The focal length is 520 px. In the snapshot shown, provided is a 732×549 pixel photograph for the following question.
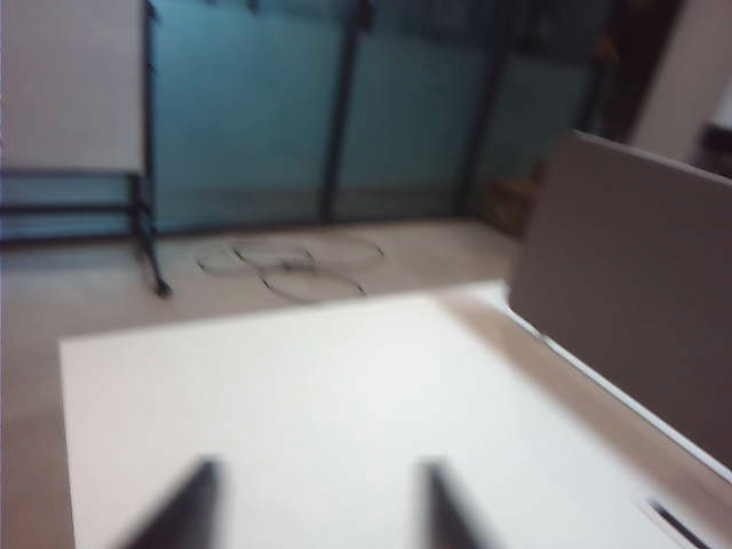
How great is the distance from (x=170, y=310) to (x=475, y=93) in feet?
6.833

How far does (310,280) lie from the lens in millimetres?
2491

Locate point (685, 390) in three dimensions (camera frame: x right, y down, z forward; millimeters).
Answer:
(406, 153, 677)

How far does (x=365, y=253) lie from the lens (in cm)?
287.0

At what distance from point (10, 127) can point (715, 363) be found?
6.537ft

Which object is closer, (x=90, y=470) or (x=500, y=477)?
(x=90, y=470)

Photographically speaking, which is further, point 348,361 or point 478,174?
point 478,174

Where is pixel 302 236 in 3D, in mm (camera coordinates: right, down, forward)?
(-398, -208, 2947)

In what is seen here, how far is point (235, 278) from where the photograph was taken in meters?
2.400

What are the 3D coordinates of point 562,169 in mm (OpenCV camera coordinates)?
(291, -158, 801)

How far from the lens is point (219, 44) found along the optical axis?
2.331 m

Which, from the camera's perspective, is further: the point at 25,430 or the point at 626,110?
the point at 626,110

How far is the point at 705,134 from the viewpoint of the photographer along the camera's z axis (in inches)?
39.96

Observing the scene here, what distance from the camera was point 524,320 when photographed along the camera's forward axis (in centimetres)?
94.8

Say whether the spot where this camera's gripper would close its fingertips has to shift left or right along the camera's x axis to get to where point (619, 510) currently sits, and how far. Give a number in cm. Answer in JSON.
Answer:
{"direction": "right", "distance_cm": 28.5}

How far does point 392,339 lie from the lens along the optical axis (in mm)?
832

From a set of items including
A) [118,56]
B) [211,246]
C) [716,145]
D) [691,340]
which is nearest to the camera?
[691,340]

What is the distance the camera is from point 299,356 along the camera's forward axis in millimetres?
754

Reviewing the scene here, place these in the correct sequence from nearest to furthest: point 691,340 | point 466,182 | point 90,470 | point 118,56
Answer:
point 90,470
point 691,340
point 118,56
point 466,182

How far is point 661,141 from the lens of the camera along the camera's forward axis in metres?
2.063

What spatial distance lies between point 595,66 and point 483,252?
1.422 metres

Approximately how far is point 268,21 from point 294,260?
3.670ft

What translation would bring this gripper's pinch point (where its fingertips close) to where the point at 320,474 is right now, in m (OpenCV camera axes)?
(-0.048, 0.182, 0.473)

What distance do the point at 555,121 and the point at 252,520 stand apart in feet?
11.221

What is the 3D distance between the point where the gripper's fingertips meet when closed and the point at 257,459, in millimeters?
520

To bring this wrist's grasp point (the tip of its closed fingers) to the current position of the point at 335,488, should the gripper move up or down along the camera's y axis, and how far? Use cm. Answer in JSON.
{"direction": "down", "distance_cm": 19.2}

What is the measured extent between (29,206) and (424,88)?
78.71 inches
